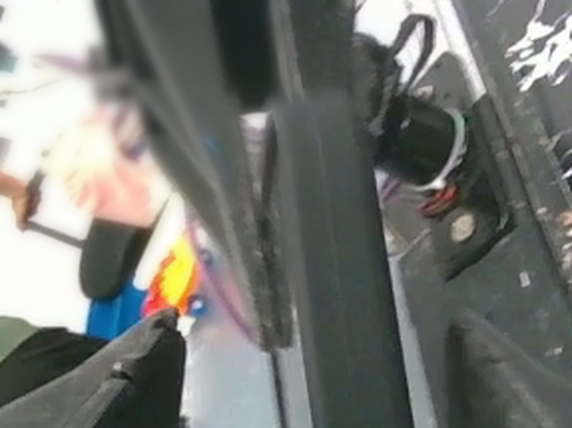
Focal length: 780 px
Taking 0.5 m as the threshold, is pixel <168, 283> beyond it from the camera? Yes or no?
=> Yes
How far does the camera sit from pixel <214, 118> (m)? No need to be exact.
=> 0.18 m
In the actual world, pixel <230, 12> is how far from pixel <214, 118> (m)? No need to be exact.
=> 0.04 m
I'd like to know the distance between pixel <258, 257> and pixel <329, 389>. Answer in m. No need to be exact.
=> 0.08 m
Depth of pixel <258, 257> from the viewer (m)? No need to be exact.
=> 0.18 m
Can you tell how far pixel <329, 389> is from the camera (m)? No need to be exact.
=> 0.10 m
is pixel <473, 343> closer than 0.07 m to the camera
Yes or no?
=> No
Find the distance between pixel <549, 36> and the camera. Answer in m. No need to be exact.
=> 0.53 m
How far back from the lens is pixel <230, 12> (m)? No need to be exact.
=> 0.20 m
